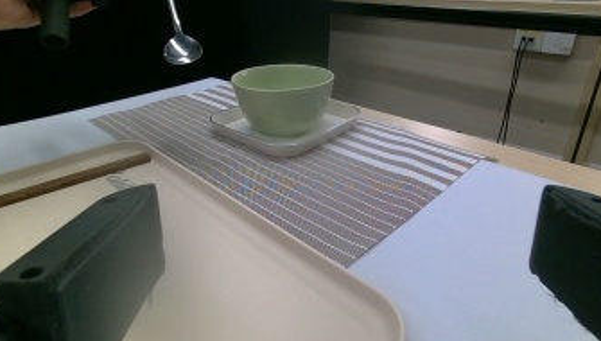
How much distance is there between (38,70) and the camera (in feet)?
2.584

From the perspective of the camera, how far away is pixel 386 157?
41.3 cm

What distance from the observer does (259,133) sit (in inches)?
18.36

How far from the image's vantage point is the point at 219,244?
288mm

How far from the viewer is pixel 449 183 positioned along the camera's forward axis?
359 millimetres

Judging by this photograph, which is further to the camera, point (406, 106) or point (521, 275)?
point (406, 106)

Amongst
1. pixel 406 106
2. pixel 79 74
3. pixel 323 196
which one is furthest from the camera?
pixel 406 106

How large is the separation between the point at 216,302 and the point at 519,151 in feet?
1.315

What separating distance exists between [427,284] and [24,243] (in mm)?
294

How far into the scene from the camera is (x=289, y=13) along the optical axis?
124.2cm

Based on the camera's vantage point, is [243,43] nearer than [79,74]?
No

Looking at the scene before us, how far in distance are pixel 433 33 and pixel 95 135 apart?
4.433 ft

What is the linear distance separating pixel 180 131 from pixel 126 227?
0.435 metres

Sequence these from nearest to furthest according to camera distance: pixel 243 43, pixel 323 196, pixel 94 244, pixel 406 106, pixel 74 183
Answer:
pixel 94 244 → pixel 323 196 → pixel 74 183 → pixel 243 43 → pixel 406 106

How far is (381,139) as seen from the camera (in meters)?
0.455

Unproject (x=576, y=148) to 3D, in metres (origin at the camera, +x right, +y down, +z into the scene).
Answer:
(0.958, -0.078, 1.314)

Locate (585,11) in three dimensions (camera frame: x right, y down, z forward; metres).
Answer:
(0.708, -0.394, 0.939)

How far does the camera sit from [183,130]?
0.498 m

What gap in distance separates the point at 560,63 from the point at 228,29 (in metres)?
1.066

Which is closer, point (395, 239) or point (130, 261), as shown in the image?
point (130, 261)

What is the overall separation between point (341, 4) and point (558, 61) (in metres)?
0.756

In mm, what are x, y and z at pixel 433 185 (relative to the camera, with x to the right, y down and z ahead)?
(123, 14, 357)

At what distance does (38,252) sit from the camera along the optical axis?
0.207ft
